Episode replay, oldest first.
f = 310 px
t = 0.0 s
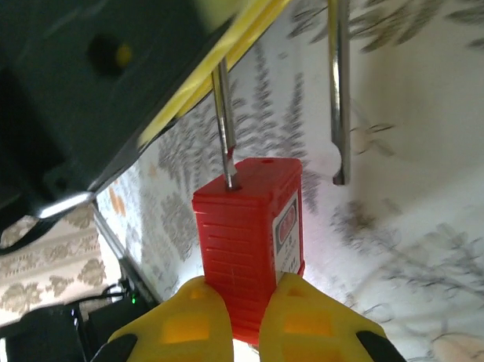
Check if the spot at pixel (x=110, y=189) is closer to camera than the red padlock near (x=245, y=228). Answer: No
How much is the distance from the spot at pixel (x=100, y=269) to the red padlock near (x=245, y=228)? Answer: 68.6 cm
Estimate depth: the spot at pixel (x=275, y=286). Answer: 8.2 cm
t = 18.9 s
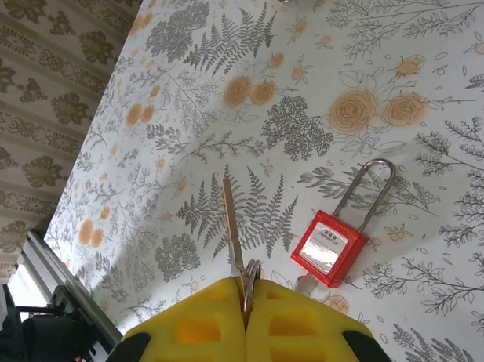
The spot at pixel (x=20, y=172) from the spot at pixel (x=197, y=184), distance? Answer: 45.2 cm
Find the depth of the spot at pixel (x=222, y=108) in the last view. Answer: 36.9 cm
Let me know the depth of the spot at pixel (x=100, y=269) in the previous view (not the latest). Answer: 66.2 cm
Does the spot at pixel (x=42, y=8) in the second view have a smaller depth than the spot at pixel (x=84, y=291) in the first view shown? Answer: Yes
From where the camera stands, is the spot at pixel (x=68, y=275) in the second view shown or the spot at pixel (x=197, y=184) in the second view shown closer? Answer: The spot at pixel (x=197, y=184) in the second view shown
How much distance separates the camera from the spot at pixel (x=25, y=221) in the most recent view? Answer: 62.0 cm
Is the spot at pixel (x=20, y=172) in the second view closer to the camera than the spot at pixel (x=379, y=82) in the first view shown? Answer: No
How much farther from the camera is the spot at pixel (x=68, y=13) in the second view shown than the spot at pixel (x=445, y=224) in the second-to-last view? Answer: 51.4 cm
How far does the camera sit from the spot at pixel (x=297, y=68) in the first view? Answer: 10.3 cm
